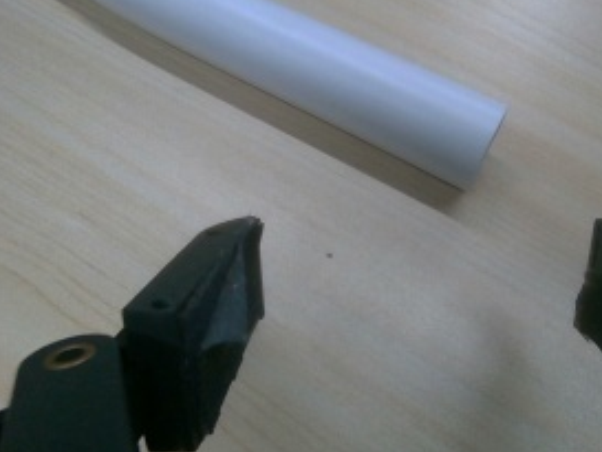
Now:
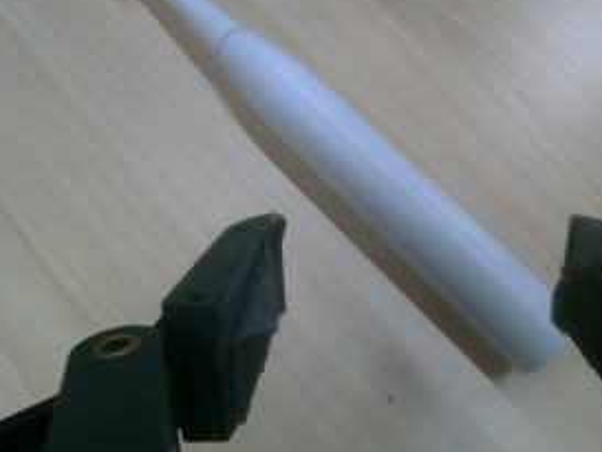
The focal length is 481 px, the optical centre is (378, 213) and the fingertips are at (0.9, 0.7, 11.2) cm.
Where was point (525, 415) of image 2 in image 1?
[482, 234]
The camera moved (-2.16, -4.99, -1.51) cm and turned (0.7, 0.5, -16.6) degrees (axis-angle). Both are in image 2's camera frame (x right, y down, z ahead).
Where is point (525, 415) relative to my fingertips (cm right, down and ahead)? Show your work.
Same point in image 1: (482, 234)
Lens distortion: small
With the camera's turn undone = (482, 234) rotated by (-0.7, -0.5, 16.6) degrees = (467, 268)
Shift in y = 268 − 415 = -147 px
Pixels from centre = 268 − 213 = 55 px
Depth = (focal length × move down − pixels from centre × move ahead) / shift = (481 × (-4.99) − 55 × (-1.51)) / (-147) = (-2400.19 − (-83.05)) / (-147) = -2317.14 / (-147) = 15.8 cm
Right of the camera = (x − centre x) × depth / focal length = (525 − 378) × 15.8 / 481 = 4.8 cm
Down from the camera = (y − centre y) × depth / focal length = (415 − 213) × 15.8 / 481 = 6.6 cm
From the fingertips = (right, down, depth) − fingertips = (4.8, 6.6, 15.8) − (0.9, 0.7, 11.2) = (3.9, 5.9, 4.6) cm
Would the fingertips close on that exact spot? no
